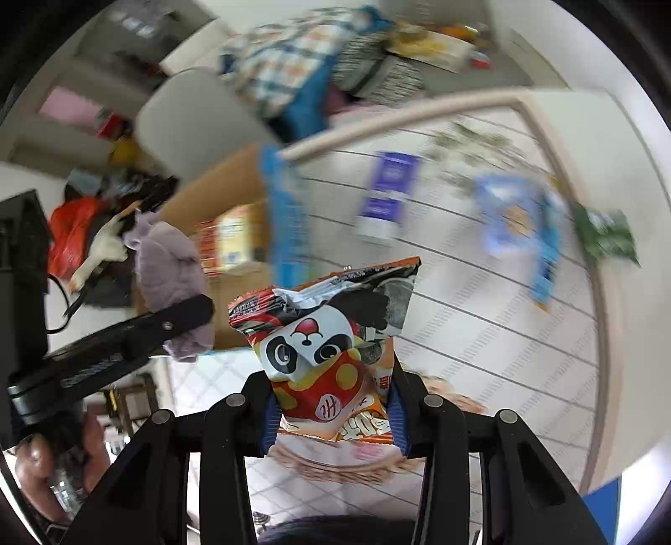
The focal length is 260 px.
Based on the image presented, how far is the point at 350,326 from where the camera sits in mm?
89

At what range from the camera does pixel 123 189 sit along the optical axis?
54.05 inches

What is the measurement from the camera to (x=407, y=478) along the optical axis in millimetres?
268

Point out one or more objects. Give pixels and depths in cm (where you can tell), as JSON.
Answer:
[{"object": "orange panda snack bag", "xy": [331, 347], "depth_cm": 9.0}, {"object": "purple pouch", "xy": [387, 193], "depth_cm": 30.9}, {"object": "patterned tablecloth", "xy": [482, 318], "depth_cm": 26.3}, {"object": "light blue bear pack", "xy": [511, 218], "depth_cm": 23.4}, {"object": "green bag", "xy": [604, 234]}, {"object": "blue tube pack", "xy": [545, 259], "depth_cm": 21.8}]

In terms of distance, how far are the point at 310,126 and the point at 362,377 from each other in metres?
0.855

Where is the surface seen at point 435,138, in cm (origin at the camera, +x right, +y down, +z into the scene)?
(14.5, -20.6, 30.2)

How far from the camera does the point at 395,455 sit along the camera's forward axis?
0.921 feet

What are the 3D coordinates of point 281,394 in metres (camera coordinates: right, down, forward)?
(-0.020, 0.043, 0.094)

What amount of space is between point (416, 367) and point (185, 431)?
27.1 centimetres

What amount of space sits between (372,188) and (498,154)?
7.46 inches

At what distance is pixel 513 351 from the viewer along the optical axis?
0.243 meters

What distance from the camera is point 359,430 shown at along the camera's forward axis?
0.109 metres

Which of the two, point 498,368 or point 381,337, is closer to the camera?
point 381,337

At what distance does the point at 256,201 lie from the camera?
1.303ft

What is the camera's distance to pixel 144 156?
215.7cm

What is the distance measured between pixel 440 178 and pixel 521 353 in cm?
24.2

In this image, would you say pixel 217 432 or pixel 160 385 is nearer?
pixel 217 432

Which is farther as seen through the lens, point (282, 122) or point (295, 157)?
point (282, 122)
